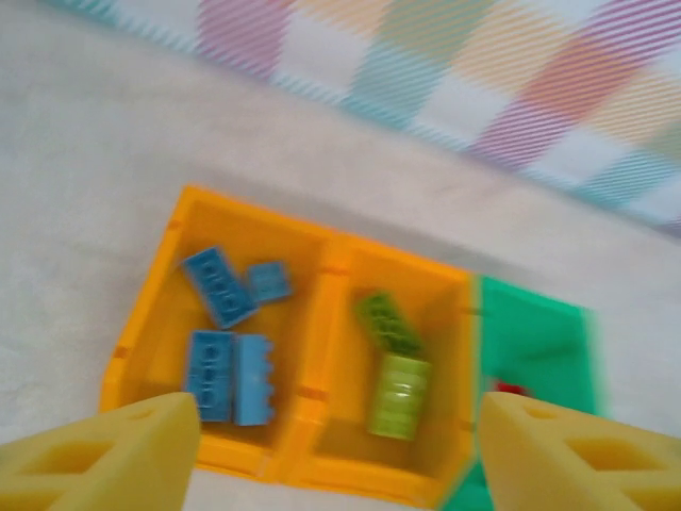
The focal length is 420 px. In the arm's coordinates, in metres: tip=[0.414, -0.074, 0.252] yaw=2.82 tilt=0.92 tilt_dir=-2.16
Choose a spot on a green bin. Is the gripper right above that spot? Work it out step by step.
Green bin: pixel (532, 341)
Spot straight below the gripper: (224, 433)
Gap right in the picture: about 0.289 m
Gap up in the picture: about 0.085 m
Picture right, in the arm's axes = (cos(yaw), sin(yaw)) = (cos(2.82), sin(2.82)) = (-0.949, 0.316)
Picture up, in the arm's axes = (-sin(yaw), cos(yaw)) = (-0.316, -0.949)
Move = gap right * picture right + gap up * picture up = 0.289 * (-0.949, 0.316) + 0.085 * (-0.316, -0.949) = (-0.301, 0.011) m
New position = tip + move = (0.414, -0.074) + (-0.301, 0.011) = (0.113, -0.063) m
Length of the move = sqrt((-0.301)^2 + 0.011^2) = 0.301 m
Lined up (within 0.02 m)? 0.301 >= 0.02, so no
